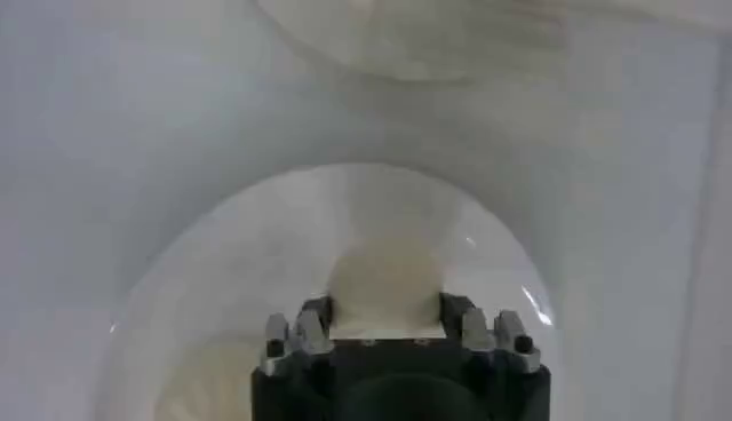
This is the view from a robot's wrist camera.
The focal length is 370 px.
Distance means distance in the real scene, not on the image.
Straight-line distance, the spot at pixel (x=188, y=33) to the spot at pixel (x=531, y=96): 25 centimeters.
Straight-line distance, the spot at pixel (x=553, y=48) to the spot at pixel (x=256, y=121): 24 centimeters.
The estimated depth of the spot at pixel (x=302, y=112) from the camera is 25 centimeters.
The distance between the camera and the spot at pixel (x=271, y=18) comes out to 24 centimeters.
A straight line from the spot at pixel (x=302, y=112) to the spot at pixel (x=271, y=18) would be 6 centimeters long.
